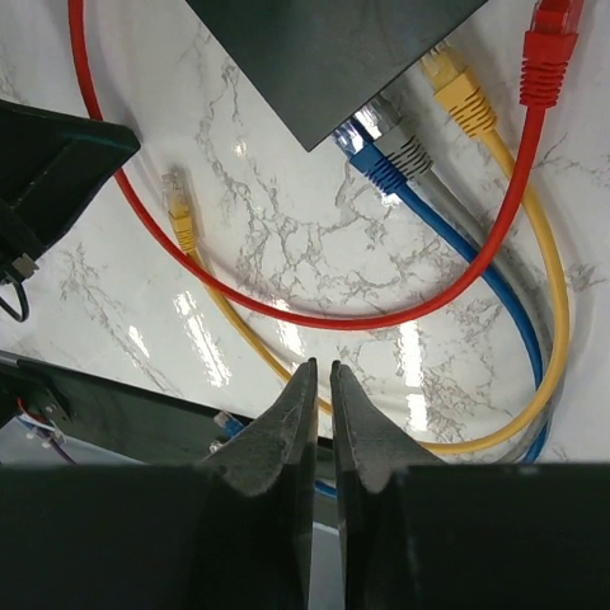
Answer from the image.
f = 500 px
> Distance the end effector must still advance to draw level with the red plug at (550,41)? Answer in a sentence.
In the gripper's forward direction, the gap from the tips to the red plug at (550,41) measures 7.2 centimeters.
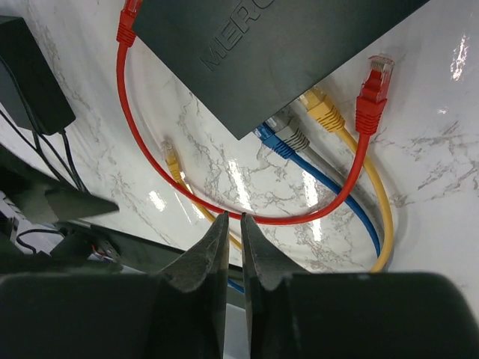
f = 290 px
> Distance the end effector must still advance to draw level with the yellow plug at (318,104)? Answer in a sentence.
In the gripper's forward direction, the gap from the tips to the yellow plug at (318,104) measures 6.4 centimeters.
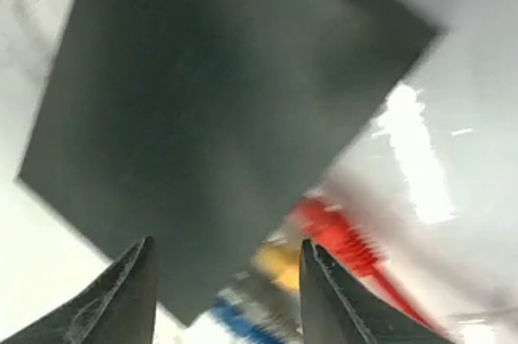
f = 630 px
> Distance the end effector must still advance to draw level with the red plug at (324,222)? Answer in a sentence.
In the gripper's forward direction, the gap from the tips to the red plug at (324,222) measures 4.3 centimeters.
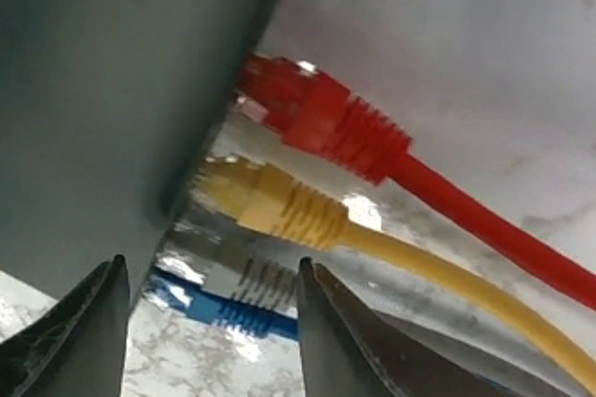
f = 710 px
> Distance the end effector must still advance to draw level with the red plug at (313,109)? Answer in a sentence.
In the gripper's forward direction, the gap from the tips to the red plug at (313,109) measures 1.3 centimeters.
